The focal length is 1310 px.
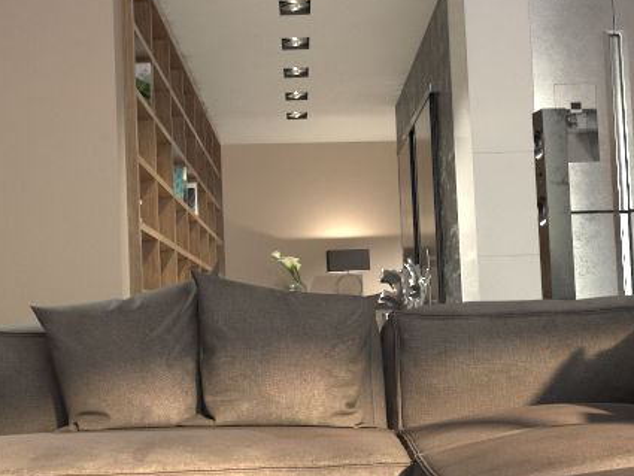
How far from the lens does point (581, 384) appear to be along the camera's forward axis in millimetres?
3242

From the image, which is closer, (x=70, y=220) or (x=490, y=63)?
(x=70, y=220)

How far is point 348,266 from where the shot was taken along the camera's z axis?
1275cm

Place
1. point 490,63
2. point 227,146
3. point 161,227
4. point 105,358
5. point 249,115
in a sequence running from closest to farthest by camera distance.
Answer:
point 105,358, point 490,63, point 161,227, point 249,115, point 227,146

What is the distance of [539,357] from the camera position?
3259 mm

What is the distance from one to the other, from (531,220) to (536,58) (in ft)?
2.65

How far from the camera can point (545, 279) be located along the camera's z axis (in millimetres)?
3943

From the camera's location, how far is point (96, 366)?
3.11m

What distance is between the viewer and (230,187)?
1297 cm

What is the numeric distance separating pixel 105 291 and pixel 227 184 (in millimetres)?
7328

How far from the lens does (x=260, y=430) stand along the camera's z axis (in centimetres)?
289

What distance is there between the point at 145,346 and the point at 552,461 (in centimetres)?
136

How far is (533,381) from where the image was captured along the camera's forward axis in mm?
3246

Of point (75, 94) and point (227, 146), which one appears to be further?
point (227, 146)

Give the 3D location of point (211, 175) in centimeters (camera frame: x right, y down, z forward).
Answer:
(-94, -55, 1158)

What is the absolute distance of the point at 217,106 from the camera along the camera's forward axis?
1081cm

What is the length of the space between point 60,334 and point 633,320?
4.67ft

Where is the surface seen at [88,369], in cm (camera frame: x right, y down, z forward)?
(-54, 31, 311)

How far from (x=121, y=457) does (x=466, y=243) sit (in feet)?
14.2

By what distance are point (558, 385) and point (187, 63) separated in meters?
6.18

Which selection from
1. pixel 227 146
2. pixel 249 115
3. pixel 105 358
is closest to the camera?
pixel 105 358

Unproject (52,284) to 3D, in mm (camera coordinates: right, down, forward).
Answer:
(-1147, 201, 5683)
